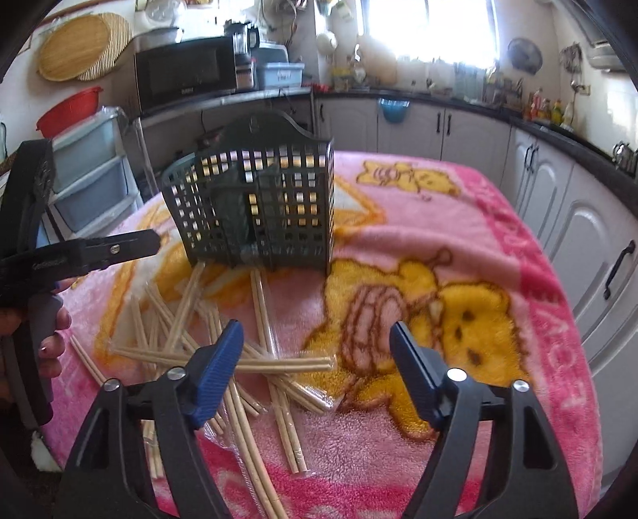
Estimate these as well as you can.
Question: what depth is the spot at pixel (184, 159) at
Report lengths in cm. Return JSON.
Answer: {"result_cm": 24.4}

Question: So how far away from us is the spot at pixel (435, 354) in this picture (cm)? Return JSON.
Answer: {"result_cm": 8.2}

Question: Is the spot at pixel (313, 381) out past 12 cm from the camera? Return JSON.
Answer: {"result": true}

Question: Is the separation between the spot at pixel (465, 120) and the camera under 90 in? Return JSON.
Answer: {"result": true}

